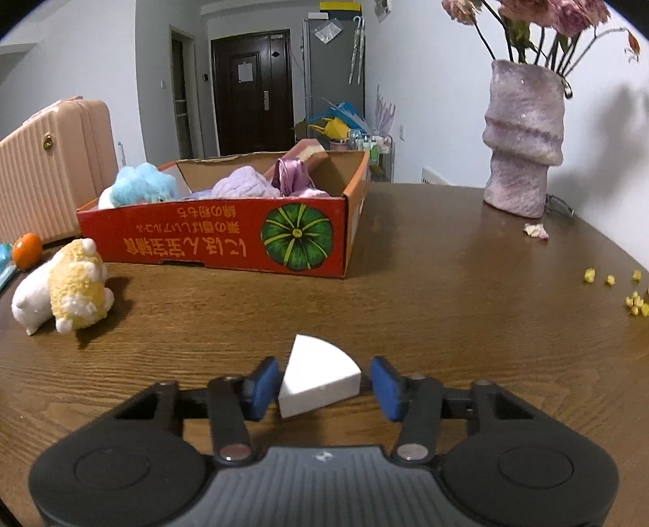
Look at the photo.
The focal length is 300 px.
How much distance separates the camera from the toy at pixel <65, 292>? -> 0.170 m
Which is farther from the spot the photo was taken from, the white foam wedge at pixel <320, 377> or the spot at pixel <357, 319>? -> the spot at pixel <357, 319>
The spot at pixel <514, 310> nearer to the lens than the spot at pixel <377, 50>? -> yes
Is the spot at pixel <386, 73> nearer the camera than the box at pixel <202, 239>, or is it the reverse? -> the box at pixel <202, 239>
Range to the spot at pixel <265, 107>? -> 3.851 m
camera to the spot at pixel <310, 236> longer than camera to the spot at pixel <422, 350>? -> yes
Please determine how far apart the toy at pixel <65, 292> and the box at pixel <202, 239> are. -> 0.132 m
